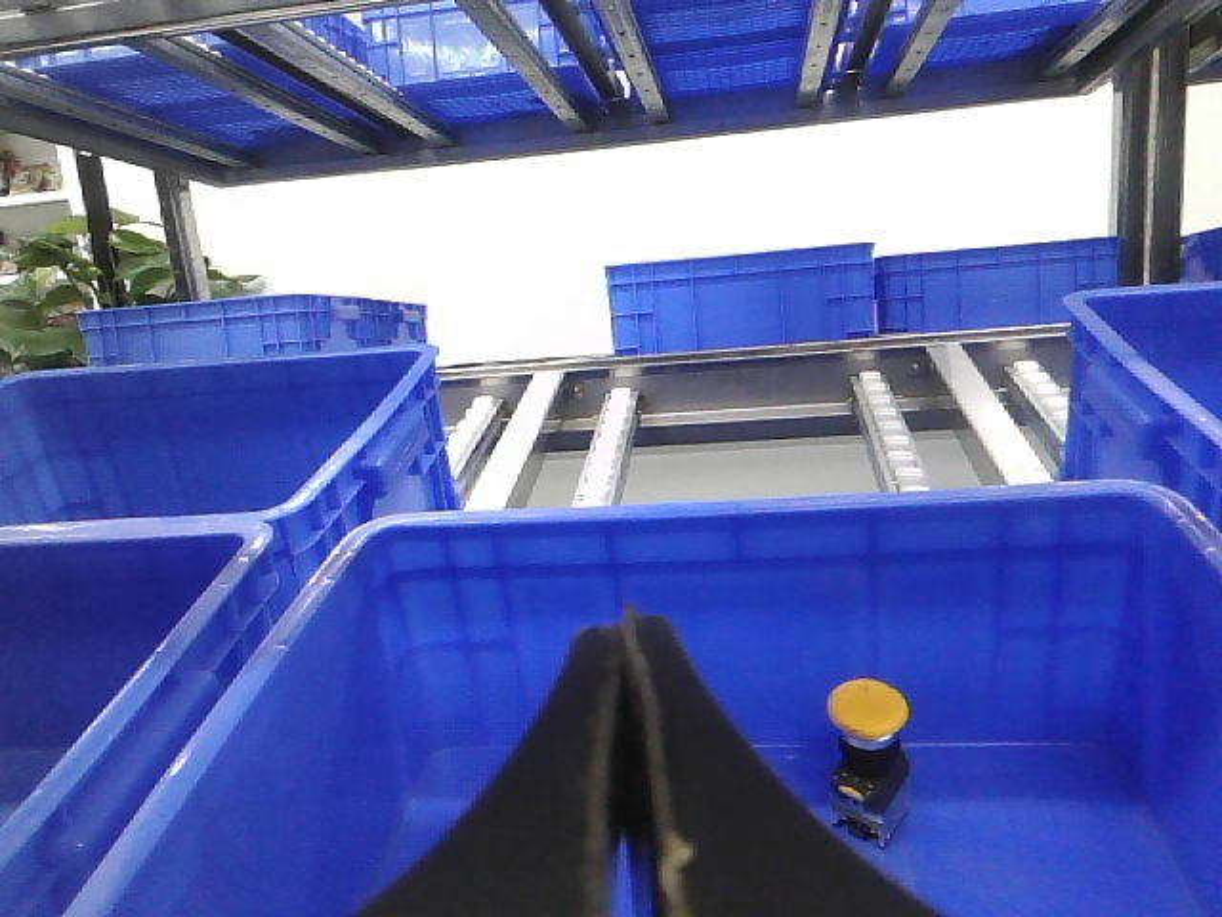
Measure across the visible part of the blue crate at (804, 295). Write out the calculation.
True size: about 43.2 cm
Edges: (612, 311), (872, 289)
Size in pixels = sqrt((872 - 612)^2 + (311 - 289)^2) = 261 px
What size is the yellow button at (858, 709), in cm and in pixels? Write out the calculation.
True size: about 3.8 cm
Edges: (829, 709), (909, 709)
Size in pixels = 909 - 829 = 80 px
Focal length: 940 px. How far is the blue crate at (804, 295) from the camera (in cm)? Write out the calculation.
Depth = focal length * true size / size in pixels = 940 * 43.2 / 261 = 155.6 cm
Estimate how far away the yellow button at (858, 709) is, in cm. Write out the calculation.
Depth = focal length * true size / size in pixels = 940 * 3.8 / 80 = 44.6 cm
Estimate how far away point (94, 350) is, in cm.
171.3
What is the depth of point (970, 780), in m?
0.519
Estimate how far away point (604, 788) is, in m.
0.078
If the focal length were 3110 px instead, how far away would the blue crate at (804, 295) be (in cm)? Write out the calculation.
Depth = focal length * true size / size in pixels = 3110 * 43.2 / 261 = 514.8 cm
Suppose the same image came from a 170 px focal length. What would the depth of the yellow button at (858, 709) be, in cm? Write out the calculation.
Depth = focal length * true size / size in pixels = 170 * 3.8 / 80 = 8.1 cm
